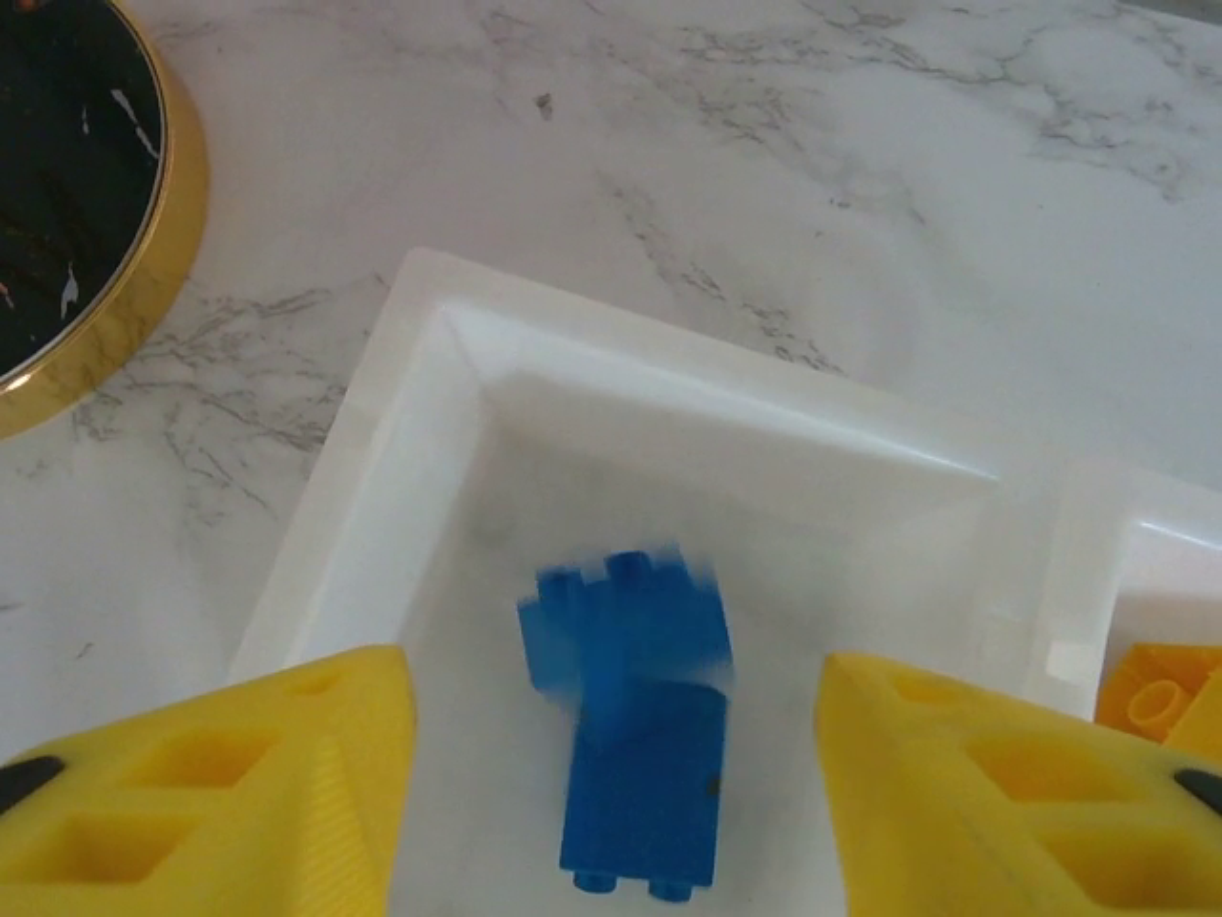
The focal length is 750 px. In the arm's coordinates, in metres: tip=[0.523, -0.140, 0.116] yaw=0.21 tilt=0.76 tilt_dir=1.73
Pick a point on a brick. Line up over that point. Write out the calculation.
Brick: at (631, 635)
Where the gripper would land: (605, 673)
Offset right in the image: about 0.005 m
Offset up in the image: about 0.007 m
Image right, in the arm's axes = (cos(yaw), sin(yaw)) = (cos(0.21), sin(0.21)) = (0.978, 0.208)
Image up, in the arm's axes = (-sin(yaw), cos(yaw)) = (-0.208, 0.978)
Move = offset right * image right + offset up * image up = 0.005 * (0.978, 0.208) + 0.007 * (-0.208, 0.978) = (0.003, 0.008) m
Goal = tip + move = (0.523, -0.140) + (0.003, 0.008) = (0.526, -0.132) m
Length of the move = sqrt(0.003^2 + 0.008^2) = 0.009 m
Lined up before moving (within 0.02 m)? 0.009 < 0.02, so yes
